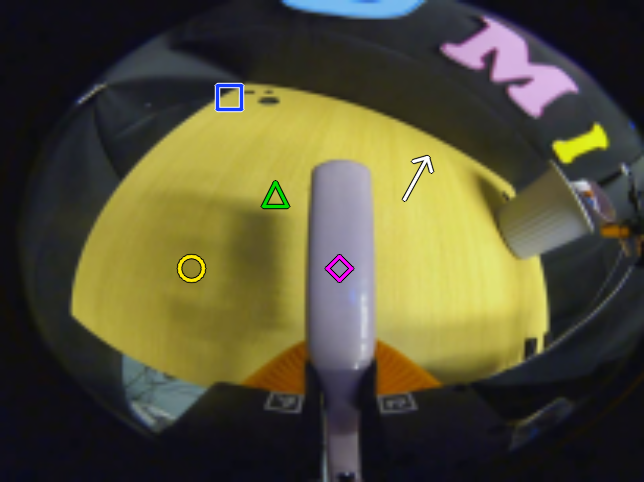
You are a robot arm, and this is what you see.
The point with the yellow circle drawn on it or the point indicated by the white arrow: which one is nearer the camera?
point with the yellow circle drawn on it
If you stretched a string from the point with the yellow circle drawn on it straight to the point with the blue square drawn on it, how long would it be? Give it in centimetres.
52.0
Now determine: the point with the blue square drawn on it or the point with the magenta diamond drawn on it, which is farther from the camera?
point with the blue square drawn on it
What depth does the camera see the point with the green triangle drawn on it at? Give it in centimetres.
30.2
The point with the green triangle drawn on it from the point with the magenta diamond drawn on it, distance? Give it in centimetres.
22.8
